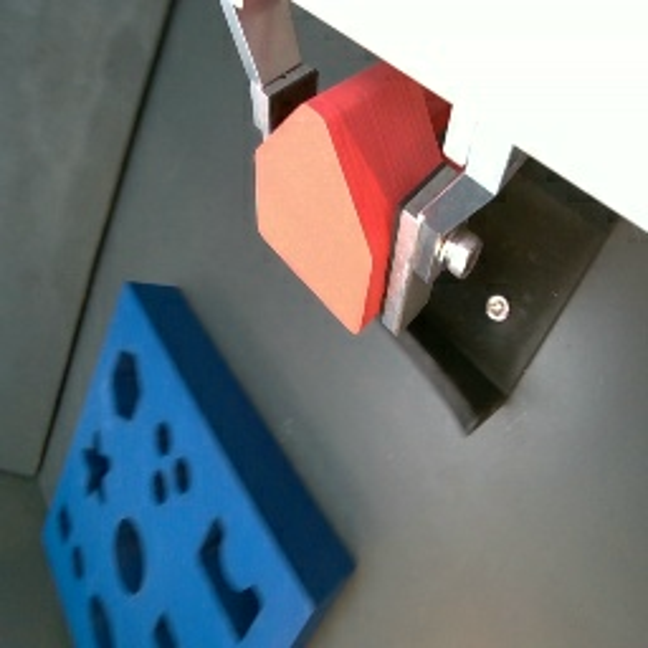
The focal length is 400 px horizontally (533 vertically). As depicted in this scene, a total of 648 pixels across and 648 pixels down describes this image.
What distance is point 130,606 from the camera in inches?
11.71

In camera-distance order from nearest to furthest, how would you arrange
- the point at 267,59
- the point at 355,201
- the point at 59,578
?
the point at 355,201 → the point at 267,59 → the point at 59,578

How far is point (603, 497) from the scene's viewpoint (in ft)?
0.588

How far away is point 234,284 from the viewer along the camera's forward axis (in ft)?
1.024

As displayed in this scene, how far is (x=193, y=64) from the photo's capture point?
34.5 centimetres

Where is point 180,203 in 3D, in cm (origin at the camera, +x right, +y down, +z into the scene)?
(-12.0, -8.2, 35.0)

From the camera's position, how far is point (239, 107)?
0.313 metres

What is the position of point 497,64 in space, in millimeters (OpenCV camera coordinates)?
(31, -34, 68)

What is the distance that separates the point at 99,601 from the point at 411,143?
37.5 cm

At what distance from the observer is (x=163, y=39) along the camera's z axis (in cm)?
36.9

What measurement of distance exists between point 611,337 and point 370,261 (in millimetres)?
134

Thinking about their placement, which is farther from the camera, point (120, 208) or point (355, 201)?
point (120, 208)

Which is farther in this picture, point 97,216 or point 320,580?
point 97,216

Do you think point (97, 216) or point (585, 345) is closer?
point (585, 345)

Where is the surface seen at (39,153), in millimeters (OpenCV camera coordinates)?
(-267, -125, 378)

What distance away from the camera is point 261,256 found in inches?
11.68

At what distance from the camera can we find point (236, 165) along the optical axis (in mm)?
314

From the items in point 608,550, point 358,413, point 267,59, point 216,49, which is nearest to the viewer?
point 267,59

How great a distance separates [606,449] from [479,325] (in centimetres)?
6.9

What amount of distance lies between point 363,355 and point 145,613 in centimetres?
21.4

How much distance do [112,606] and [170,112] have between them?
0.319 metres

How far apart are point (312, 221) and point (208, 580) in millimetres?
203

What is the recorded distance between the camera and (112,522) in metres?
0.313
